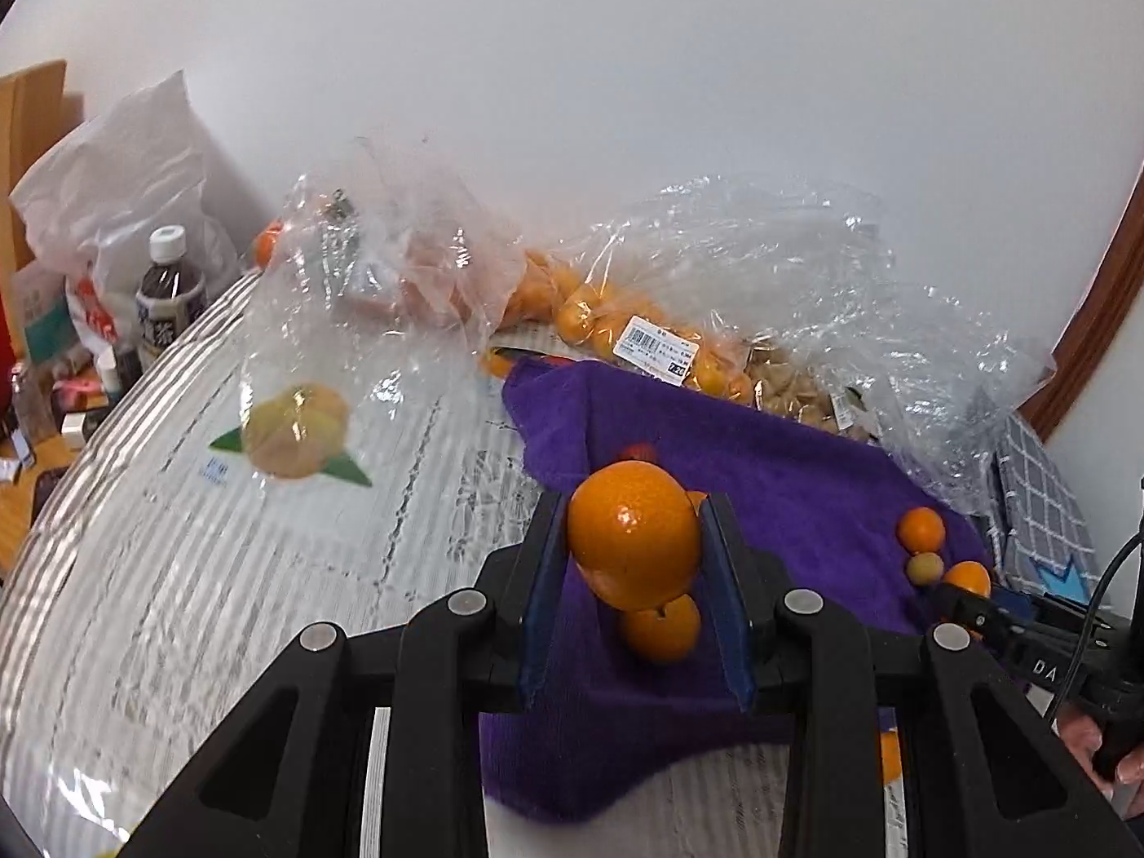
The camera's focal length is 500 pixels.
A grasp on the orange at (633, 528) requires a jaw opening of about 0.029 metres.
The distance between the lens and the orange at (633, 528) is 0.105 metres.
The distance from the orange at (633, 528) to the purple towel at (819, 499) is 0.279 metres.
